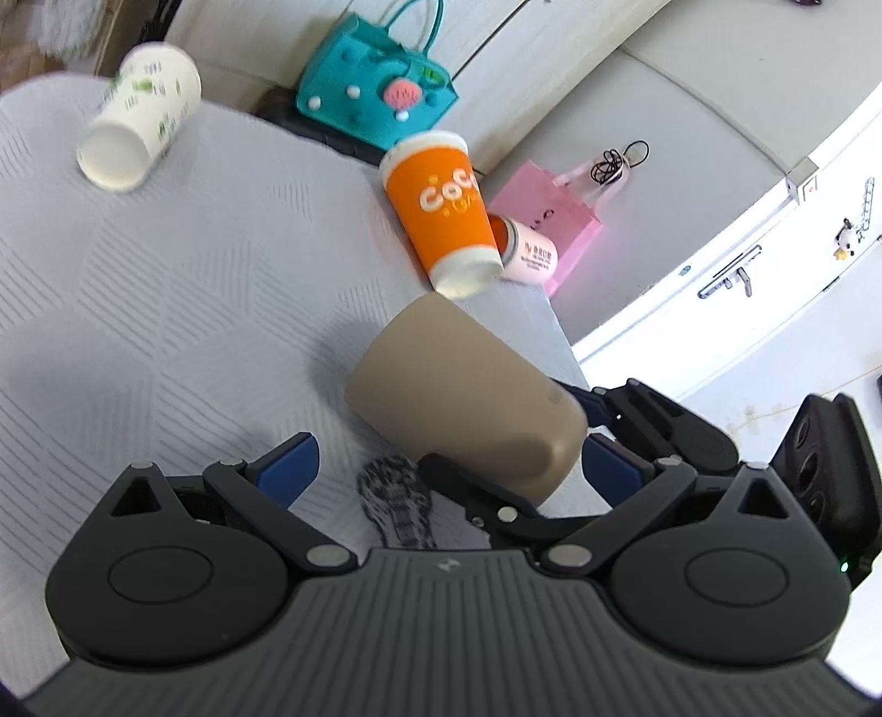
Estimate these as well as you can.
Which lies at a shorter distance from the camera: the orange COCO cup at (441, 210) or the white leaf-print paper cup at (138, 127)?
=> The white leaf-print paper cup, by the look of it.
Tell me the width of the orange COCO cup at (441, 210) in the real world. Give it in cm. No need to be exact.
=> The orange COCO cup at (441, 210): about 7cm.
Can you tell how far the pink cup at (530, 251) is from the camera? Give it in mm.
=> It's roughly 411mm from the lens.
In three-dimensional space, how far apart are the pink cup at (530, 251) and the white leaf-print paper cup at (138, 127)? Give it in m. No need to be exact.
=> Around 0.36m.
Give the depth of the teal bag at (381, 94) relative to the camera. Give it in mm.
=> The teal bag at (381, 94) sits about 707mm away.
